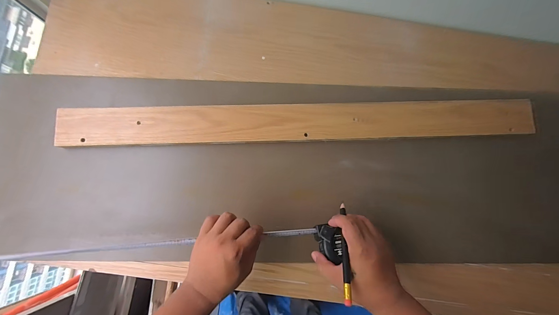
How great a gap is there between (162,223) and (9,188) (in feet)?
1.025

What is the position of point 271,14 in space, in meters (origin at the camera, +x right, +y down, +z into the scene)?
(-0.016, -0.310, 0.517)

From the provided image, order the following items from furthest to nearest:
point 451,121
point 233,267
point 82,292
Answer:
point 82,292 > point 451,121 > point 233,267

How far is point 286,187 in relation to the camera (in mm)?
523

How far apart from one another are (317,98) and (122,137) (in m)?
0.403

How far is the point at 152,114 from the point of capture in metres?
0.465

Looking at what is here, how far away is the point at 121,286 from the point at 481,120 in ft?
3.783

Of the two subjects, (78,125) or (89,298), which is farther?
(89,298)

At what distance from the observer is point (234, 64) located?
50.8 centimetres

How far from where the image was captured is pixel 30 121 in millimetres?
463

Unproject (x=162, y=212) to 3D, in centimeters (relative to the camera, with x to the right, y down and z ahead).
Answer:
(-23.9, 11.2, 48.9)

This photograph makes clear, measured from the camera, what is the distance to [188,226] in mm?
489

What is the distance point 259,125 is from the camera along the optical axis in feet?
1.540

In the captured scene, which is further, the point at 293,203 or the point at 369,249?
the point at 293,203

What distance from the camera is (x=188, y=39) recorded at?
0.512 meters

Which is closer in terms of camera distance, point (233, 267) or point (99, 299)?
point (233, 267)

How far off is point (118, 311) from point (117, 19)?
90.7cm

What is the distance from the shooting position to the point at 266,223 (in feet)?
1.685

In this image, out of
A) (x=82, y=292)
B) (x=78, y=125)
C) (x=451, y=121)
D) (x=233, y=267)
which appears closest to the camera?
(x=233, y=267)

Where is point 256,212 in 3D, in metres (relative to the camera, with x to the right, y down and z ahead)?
(-0.049, 0.119, 0.516)

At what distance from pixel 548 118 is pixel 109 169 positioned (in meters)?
1.141

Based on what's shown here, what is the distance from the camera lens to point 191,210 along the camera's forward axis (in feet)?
1.627

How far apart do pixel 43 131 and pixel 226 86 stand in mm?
367
